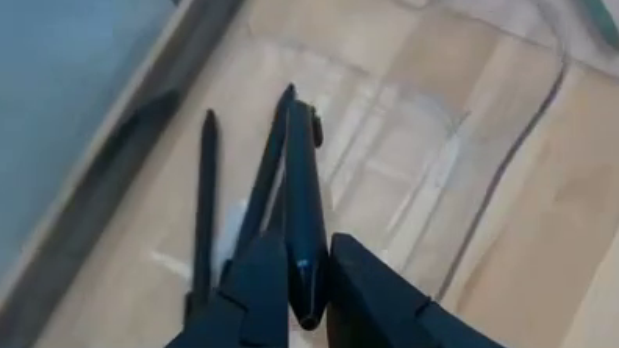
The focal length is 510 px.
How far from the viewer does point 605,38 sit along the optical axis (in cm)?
29.3

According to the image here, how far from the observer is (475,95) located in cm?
29.0

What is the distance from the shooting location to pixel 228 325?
0.07 meters

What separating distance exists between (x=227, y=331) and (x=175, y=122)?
0.807 feet

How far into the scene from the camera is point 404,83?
295mm

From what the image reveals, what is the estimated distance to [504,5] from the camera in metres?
0.30

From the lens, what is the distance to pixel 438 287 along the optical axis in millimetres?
269

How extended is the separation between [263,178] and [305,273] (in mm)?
199

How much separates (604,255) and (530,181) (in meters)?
0.05

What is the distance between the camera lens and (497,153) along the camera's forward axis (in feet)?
0.93

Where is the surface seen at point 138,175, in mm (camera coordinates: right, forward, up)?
(-100, 289, -1)

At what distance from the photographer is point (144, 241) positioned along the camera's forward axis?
11.06 inches

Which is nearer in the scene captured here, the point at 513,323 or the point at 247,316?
the point at 247,316

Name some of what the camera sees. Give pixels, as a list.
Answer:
- pen [299,206]

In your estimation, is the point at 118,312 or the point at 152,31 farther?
the point at 152,31

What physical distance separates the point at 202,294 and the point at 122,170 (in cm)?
8.6

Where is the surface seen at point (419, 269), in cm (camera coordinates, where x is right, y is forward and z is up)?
(5.7, 27.1, -5.0)

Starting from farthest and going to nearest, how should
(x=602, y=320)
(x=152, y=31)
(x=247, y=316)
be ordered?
(x=152, y=31) > (x=602, y=320) > (x=247, y=316)
